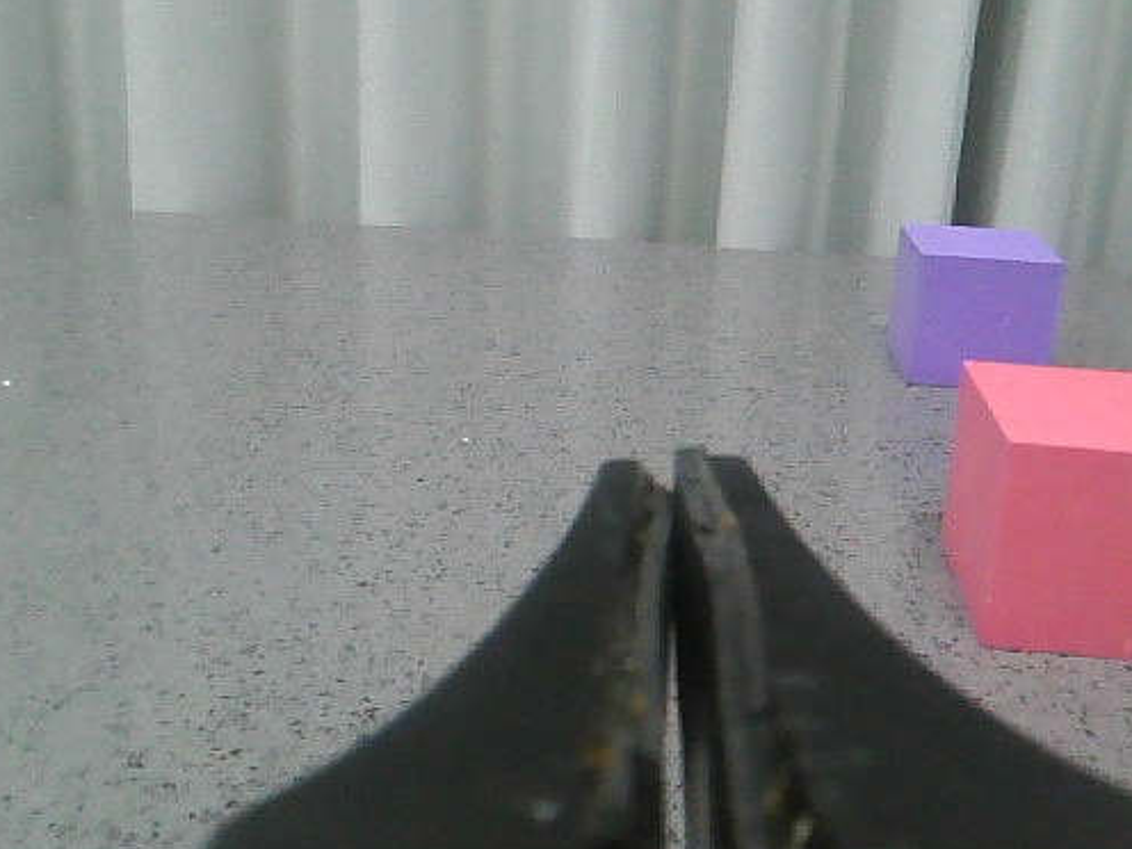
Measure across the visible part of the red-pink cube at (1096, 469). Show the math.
Real size: about 8.2 cm
Edge pixels: (1080, 654), (1106, 370)
Size in pixels = sqrt((1106 - 1080)^2 + (654 - 370)^2) = 285 px
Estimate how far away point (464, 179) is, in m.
0.736
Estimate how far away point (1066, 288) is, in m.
0.658
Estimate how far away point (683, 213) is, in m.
0.743
